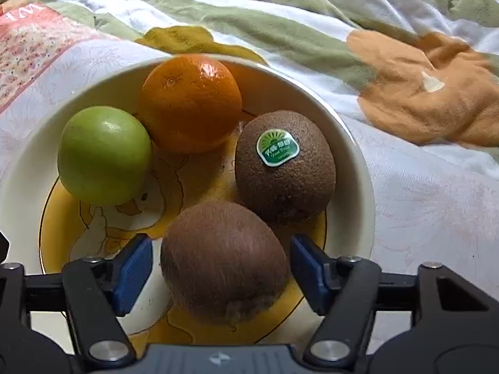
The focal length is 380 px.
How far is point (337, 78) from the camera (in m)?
0.497
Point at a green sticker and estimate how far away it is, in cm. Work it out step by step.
Pixel: (275, 146)
Opposite edges: (258, 155), (292, 137)
Apparent span = √((292 − 258)² + (155 − 137)²) = 38 px
True span ≈ 1.8 cm
Distance from the camera = focal length × true span ÷ apparent span = 380 × 1.8 ÷ 38 = 18.0 cm
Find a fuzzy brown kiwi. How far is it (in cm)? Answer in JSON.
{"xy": [225, 264], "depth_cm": 12.2}
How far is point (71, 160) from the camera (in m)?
0.182
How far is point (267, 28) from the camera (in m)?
0.568
